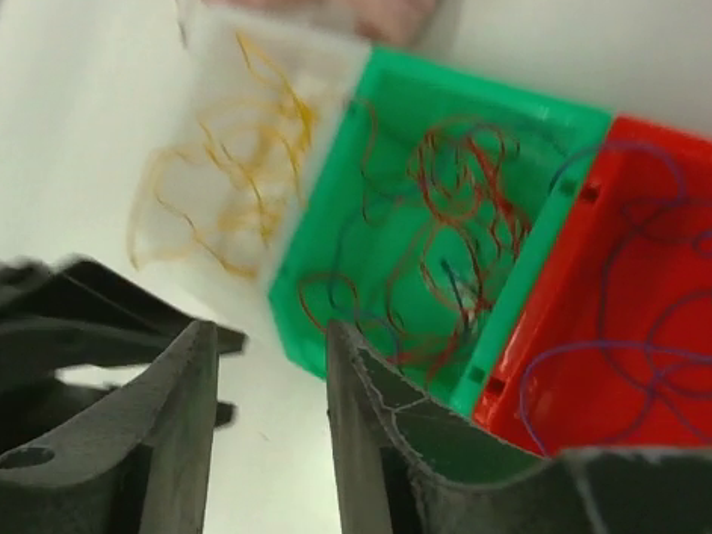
Query: How far back from the lens is the spot at (378, 325)?
Result: 39.6 centimeters.
Query: How far back from the lens is the spot at (567, 214)?
Result: 28.5 centimeters.
Query: How far back from the lens is the spot at (443, 139)?
Result: 36.7 centimeters.
Query: How far back from the lens is the spot at (94, 170)?
Result: 53.1 centimeters.
Query: How far back from the lens is the spot at (356, 179)?
Result: 35.1 centimeters.
Query: How far back from the lens is the spot at (706, 321)?
Result: 32.6 centimeters.
Query: How far from the camera would you say the spot at (35, 363) is?
Result: 19.9 centimeters.
